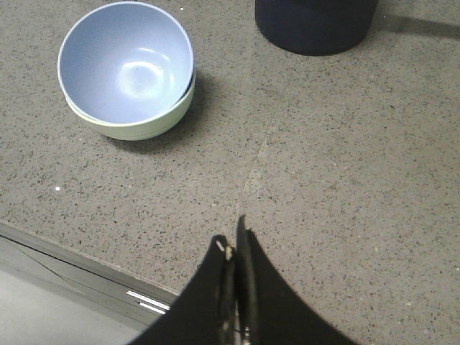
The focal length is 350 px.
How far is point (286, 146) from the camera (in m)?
0.379
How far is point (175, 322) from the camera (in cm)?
6.8
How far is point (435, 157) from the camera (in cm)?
36.5
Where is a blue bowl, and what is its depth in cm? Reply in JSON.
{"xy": [125, 60], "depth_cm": 40.0}
